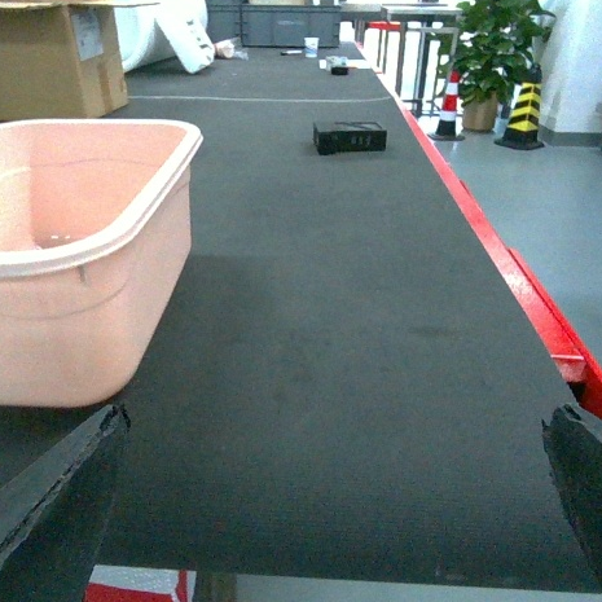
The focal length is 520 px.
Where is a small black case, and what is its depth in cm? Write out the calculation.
Pixel: (350, 136)
Opposite edges: (313, 139), (386, 134)
Size in pixels = √((386 - 313)² + (139 - 134)²) = 73 px
Physical size ≈ 14.6 cm
Depth = focal length × physical size / size in pixels = 520 × 14.6 / 73 = 104.0 cm
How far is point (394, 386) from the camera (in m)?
0.410
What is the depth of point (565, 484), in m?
0.094
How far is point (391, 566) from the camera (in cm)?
30.8
